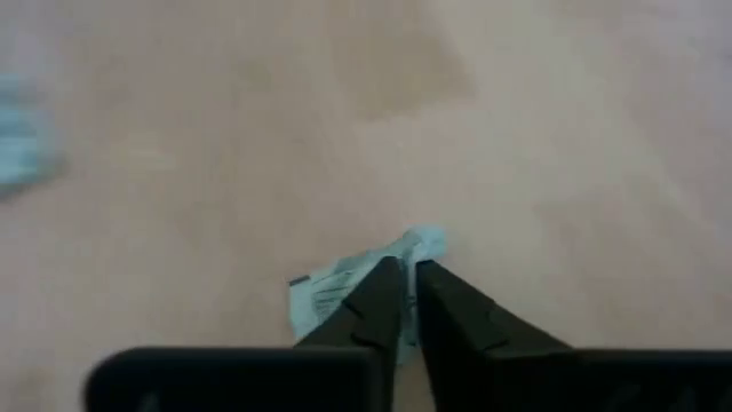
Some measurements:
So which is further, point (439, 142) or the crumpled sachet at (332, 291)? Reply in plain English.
That's point (439, 142).

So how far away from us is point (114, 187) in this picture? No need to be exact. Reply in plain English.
It's 0.13m away.

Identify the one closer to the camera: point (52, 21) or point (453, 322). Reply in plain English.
Point (453, 322), it seems.

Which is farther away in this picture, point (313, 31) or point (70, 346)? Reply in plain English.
Looks like point (313, 31).

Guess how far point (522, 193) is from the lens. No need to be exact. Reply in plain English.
Roughly 0.12m.

